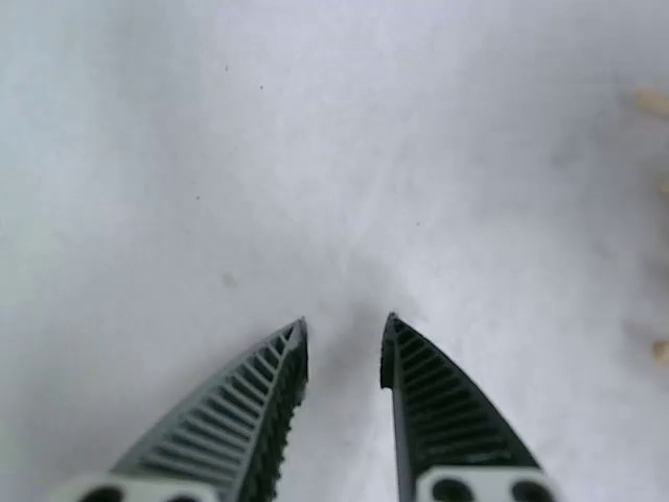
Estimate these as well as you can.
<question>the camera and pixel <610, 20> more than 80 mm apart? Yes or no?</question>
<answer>Yes.</answer>
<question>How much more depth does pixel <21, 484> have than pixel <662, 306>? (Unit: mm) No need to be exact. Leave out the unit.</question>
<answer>43</answer>
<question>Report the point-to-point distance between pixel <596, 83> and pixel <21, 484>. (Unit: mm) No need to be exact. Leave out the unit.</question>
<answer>244</answer>
